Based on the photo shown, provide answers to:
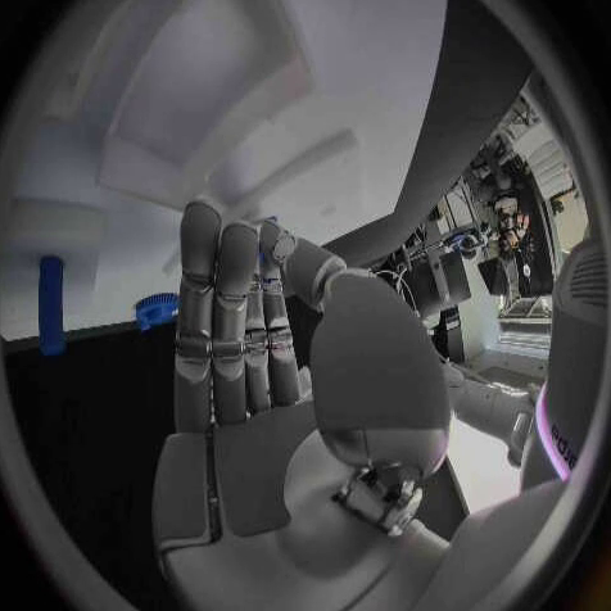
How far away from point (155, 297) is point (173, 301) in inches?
0.94

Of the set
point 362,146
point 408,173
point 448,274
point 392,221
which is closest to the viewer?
point 362,146

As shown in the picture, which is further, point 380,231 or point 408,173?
point 380,231

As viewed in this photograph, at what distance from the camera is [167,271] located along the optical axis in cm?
12.9

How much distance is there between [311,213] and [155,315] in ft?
0.705

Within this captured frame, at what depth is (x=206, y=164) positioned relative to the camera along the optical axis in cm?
6.2

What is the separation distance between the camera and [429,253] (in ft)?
3.290

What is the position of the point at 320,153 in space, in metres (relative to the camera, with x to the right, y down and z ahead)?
(0.009, -0.069, 0.083)

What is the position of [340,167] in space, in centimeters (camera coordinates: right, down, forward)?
(2.4, -7.3, 9.9)

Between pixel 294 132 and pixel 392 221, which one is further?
pixel 392 221

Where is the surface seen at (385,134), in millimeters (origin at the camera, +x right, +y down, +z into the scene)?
(50, -85, 80)

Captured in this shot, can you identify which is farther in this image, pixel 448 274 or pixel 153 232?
pixel 448 274

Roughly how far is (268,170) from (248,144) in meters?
0.021

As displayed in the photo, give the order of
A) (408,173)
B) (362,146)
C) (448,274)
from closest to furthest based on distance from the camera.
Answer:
(362,146)
(408,173)
(448,274)

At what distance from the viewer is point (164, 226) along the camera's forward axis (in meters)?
0.080

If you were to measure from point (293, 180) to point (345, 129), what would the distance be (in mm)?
40

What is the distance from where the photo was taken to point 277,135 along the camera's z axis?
65mm

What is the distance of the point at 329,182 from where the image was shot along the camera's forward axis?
111mm

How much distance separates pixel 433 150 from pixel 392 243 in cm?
35.1

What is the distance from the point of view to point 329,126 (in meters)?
0.068

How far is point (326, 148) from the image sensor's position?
81mm

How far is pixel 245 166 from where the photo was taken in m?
0.074

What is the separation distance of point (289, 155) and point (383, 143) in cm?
6.4
